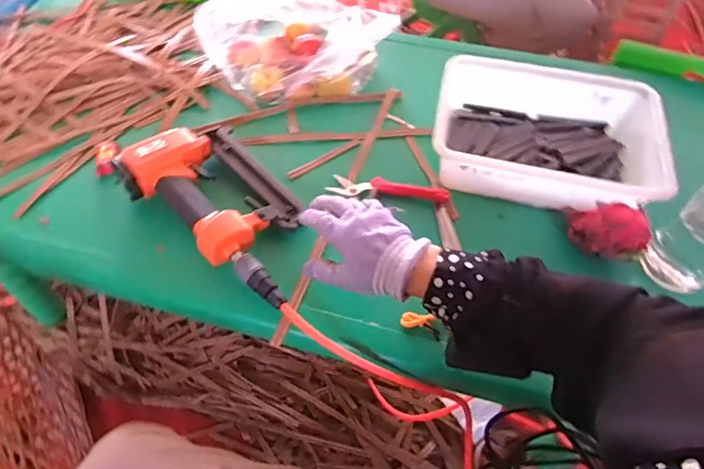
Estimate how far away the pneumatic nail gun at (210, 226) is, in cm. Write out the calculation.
Opposite edges: (111, 161), (299, 225)
True size ~ 24.7 cm
Size in the image = sqrt((299 - 111)**2 + (225 - 161)**2) = 199 px
Focal length ~ 490 px
Depth = focal length * true size / size in the image = 490 * 24.7 / 199 = 60.8 cm
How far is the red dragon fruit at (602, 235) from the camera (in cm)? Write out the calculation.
Opposite edges: (567, 231), (652, 231)
True size ~ 9.7 cm
Size in the image = 652 - 567 = 85 px
Depth = focal length * true size / size in the image = 490 * 9.7 / 85 = 55.9 cm
